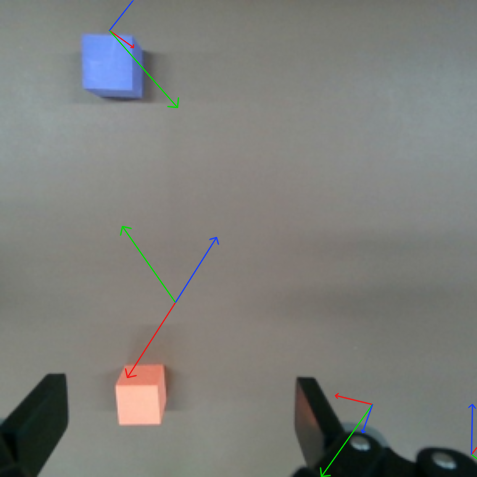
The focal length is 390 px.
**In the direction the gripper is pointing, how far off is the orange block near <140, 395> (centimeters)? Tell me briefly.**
The orange block near <140, 395>: 35.7 cm.

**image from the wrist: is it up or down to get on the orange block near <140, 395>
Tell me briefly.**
Down, as the camera sees it.

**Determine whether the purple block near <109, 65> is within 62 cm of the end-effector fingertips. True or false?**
True.

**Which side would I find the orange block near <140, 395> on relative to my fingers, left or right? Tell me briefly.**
Looks like left.

